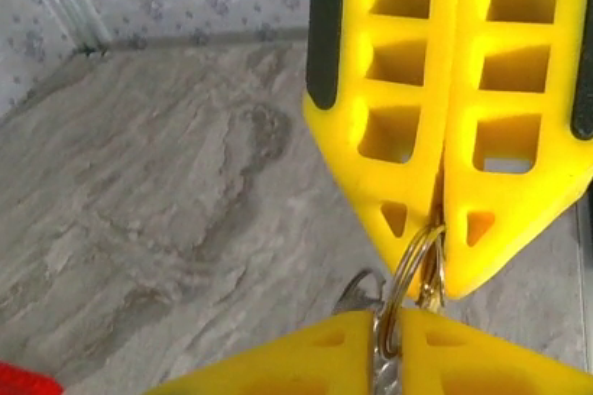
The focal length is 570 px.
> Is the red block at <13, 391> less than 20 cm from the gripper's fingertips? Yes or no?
no
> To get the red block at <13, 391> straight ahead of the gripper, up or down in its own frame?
down
